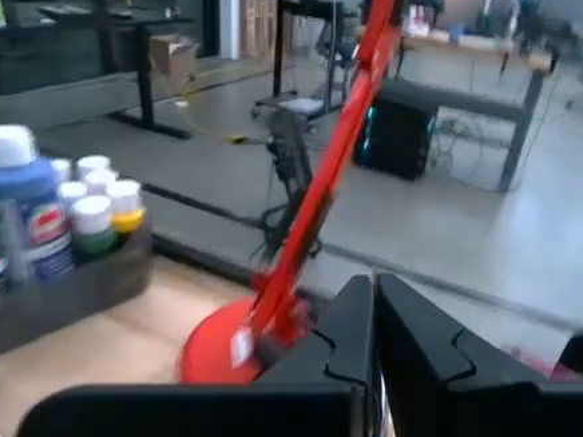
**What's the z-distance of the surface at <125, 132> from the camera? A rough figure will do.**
3.1 meters.

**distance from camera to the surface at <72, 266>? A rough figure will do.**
0.4 meters.

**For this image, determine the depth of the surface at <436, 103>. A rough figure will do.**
2.6 meters.

